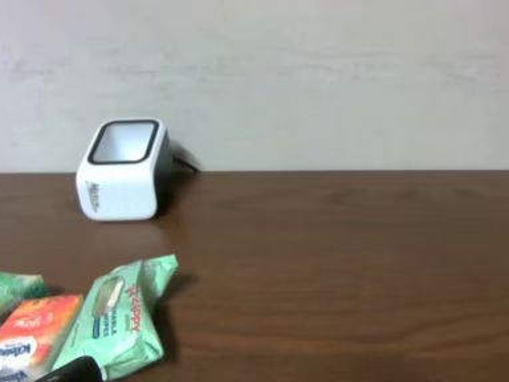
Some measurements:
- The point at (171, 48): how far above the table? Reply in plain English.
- It's 16.6 centimetres up.
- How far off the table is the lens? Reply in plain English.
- The camera is at 23.5 centimetres.
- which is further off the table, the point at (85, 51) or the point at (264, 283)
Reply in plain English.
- It's the point at (85, 51).
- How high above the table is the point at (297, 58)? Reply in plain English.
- It's 14.9 centimetres up.
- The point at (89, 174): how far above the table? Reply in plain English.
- Its height is 6.0 centimetres.
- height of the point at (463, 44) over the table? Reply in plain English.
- Its height is 15.9 centimetres.
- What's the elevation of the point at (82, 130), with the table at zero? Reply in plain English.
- Its height is 6.5 centimetres.
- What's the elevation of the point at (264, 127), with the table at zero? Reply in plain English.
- Its height is 6.3 centimetres.
